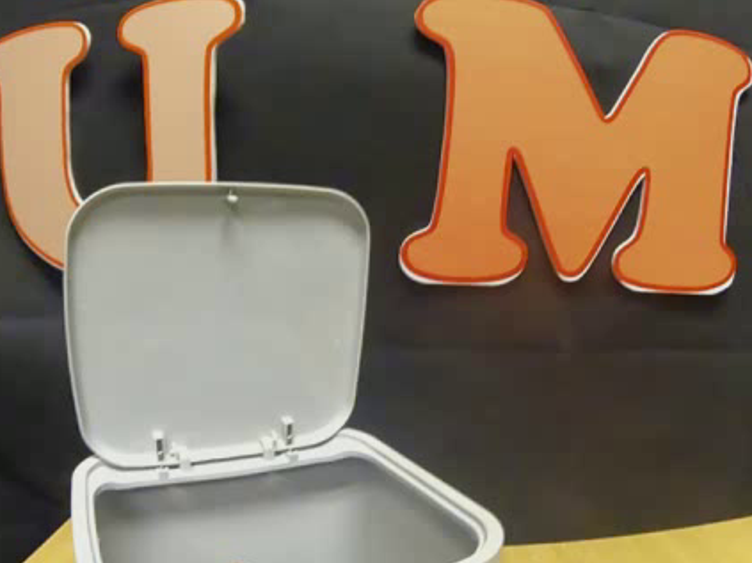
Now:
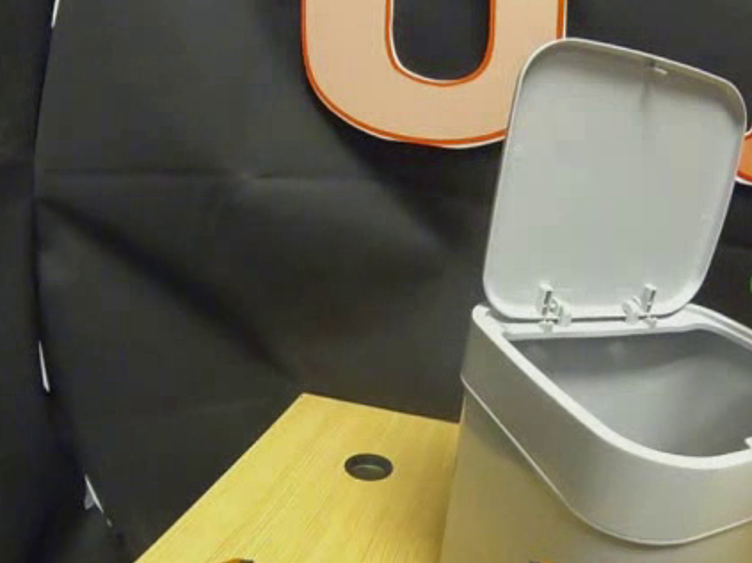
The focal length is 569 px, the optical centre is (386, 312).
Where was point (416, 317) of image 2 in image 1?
hidden
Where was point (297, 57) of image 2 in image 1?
[0, 192]
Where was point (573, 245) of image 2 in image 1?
[178, 392]
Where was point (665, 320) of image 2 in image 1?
[312, 451]
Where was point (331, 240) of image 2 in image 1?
[43, 373]
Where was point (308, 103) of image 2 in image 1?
[12, 240]
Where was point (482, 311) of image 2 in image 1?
[90, 465]
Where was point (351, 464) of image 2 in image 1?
out of view
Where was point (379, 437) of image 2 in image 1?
hidden
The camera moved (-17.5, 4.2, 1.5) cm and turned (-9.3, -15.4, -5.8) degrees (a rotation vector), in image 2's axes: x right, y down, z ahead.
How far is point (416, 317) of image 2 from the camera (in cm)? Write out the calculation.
In image 1: hidden, so can't triangulate
Depth ≈ 71.6 cm
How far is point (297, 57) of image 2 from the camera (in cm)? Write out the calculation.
In image 1: (0, 192)
Lens distortion: too large to triangulate
Depth ≈ 57.3 cm
